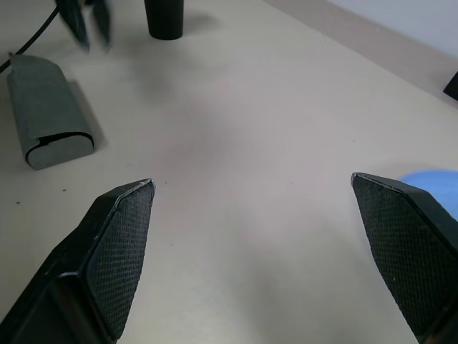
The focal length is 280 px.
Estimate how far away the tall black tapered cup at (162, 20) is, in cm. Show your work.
Real size ≈ 6.4 cm
Opposite edges: (147, 20), (183, 20)
Size in the image = 183 − 147 = 36 px
Distance = focal length × real size ÷ size in the image = 280 × 6.4 ÷ 36 = 49.8 cm
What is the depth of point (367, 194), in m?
0.09
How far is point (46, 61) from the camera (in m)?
0.35
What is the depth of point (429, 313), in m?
0.06
